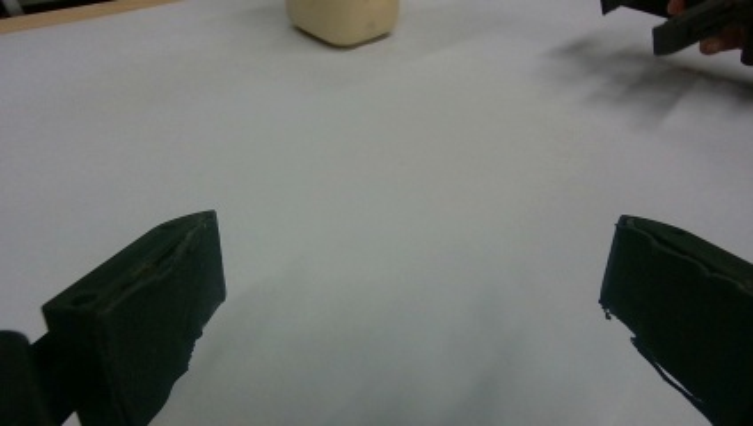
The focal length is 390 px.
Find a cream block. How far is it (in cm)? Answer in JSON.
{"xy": [347, 22], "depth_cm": 31.5}
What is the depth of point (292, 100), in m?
0.27
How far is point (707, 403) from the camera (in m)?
0.07
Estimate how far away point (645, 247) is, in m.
0.08
